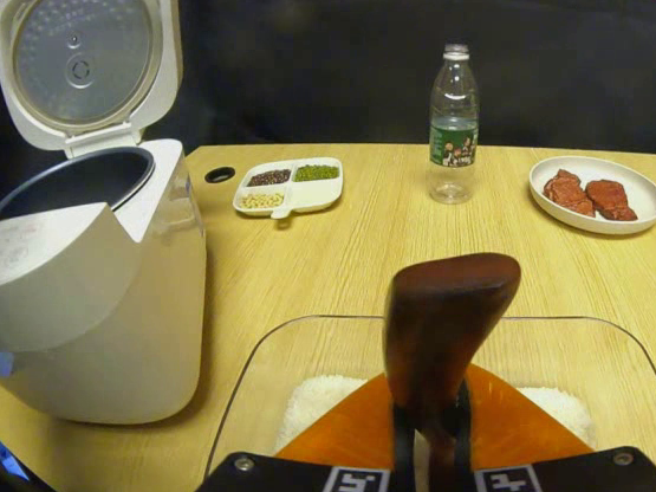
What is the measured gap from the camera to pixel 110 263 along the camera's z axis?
0.589ft

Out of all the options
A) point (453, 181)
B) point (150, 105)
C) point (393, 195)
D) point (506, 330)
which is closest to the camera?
point (506, 330)

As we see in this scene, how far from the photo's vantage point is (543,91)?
1.896 ft

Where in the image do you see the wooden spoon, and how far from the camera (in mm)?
(443, 328), 80 mm

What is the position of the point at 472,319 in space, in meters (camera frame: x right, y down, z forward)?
(0.030, 0.019, 0.077)

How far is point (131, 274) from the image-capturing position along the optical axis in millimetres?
199

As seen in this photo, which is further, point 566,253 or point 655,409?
point 566,253

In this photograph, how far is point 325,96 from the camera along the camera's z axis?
0.728 m

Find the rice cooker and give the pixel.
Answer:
(77, 322)

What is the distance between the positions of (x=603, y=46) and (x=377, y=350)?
27.81 inches

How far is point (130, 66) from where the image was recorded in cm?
32.2

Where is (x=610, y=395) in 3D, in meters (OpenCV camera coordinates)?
(0.195, 0.138, 0.205)

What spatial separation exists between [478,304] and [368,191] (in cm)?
47.3

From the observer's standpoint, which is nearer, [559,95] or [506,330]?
[506,330]

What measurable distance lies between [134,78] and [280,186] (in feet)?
0.921

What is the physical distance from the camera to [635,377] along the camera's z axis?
20.9 cm

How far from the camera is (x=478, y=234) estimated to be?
41.0cm

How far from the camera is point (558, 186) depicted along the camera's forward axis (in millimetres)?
443
